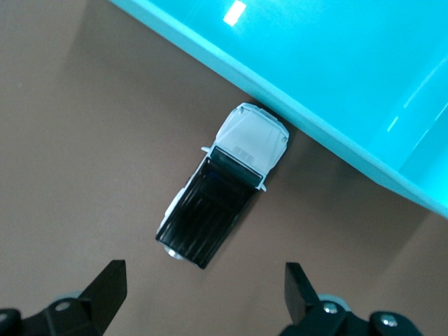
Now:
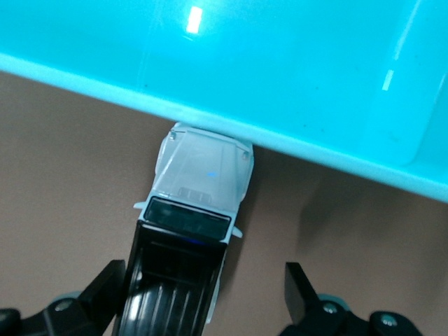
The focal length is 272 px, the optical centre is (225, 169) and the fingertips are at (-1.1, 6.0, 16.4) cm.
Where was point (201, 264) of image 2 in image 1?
[238, 198]
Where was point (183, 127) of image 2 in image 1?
[249, 107]
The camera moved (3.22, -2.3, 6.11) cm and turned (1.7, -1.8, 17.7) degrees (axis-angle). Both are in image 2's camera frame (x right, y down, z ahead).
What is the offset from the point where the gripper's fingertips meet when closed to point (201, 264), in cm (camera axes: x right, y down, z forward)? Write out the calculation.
In image 1: (238, 198)
Lens distortion: small
Corrected for the turn = (238, 198) rotated by (-1.7, 1.8, -17.7) degrees = (256, 199)
Parallax in y = 199 - 264 = -65 px
Pixels from centre = 199 - 169 = 30 px
Depth = (focal length * move down - pixels from centre * move ahead) / parallax = (272 * (-2.3) - 30 * 6.11) / (-65) = (-625.6 - 183.3) / (-65) = -808.9 / (-65) = 12.4 cm
Right of the camera = (x - centre x) * depth / focal length = (201 - 225) * 12.4 / 272 = -1.1 cm
Down from the camera = (y - centre y) * depth / focal length = (264 - 169) * 12.4 / 272 = 4.3 cm
From the fingertips = (right, down, depth) - fingertips = (-1.1, 4.3, 12.4) - (-1.1, 6.0, 16.4) = (0.0, -1.7, -4.0) cm
Would closing now pinch that exact spot? no
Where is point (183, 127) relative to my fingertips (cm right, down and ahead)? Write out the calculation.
In image 1: (249, 107)
Lens distortion: small
Corrected for the turn = (249, 107) rotated by (-1.7, 1.8, -17.7) degrees = (239, 110)
Parallax in x = 239 - 183 = 56 px
Pixels from centre = 239 - 225 = 14 px
Depth = (focal length * move right - pixels from centre * move ahead) / parallax = (272 * 3.22 - 14 * 6.11) / 56 = (875.84 - 85.54) / 56 = 790.3 / 56 = 14.1 cm
Right of the camera = (x - centre x) * depth / focal length = (183 - 225) * 14.1 / 272 = -2.2 cm
Down from the camera = (y - centre y) * depth / focal length = (127 - 169) * 14.1 / 272 = -2.2 cm
From the fingertips = (right, down, depth) - fingertips = (-2.2, -2.2, 14.1) - (-1.1, 6.0, 16.4) = (-1.1, -8.2, -2.3) cm
Would closing now pinch that exact spot? no
